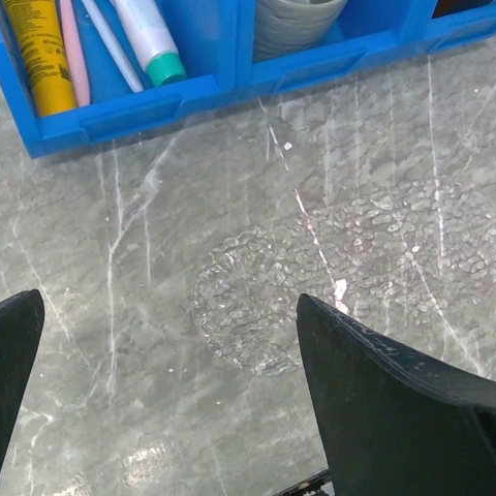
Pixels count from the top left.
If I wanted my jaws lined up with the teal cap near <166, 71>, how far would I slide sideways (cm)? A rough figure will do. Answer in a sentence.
Measured sideways from the fingers, the position of the teal cap near <166, 71> is 1 centimetre left.
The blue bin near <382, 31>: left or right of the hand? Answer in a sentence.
For alignment with the blue bin near <382, 31>, the direction of travel is right.
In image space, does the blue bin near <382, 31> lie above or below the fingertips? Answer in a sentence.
The blue bin near <382, 31> appears above the fingertips in the photo.
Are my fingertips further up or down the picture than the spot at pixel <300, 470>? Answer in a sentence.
In the picture, the fingertips appear further up.
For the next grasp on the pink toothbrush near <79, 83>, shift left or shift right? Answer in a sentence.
The side of the gripper that the pink toothbrush near <79, 83> is on is the left.
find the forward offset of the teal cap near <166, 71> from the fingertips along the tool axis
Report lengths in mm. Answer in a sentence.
The teal cap near <166, 71> lies ahead of the gripper tips, along the gripper axis, by 235 millimetres.
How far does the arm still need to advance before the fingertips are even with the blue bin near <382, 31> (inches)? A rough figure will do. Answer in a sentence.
Along where the gripper points, the separation between its tips and the blue bin near <382, 31> is 11 inches.
